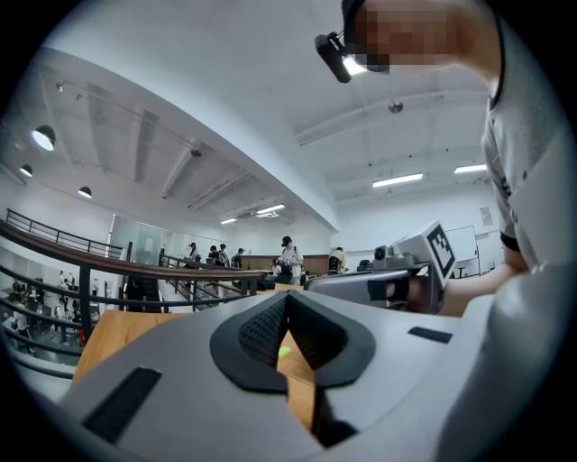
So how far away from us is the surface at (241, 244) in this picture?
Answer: 6.09 m
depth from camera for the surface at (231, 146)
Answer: 1.14 m
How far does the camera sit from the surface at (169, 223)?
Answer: 4.36 m
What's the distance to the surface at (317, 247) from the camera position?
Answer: 4.58 m
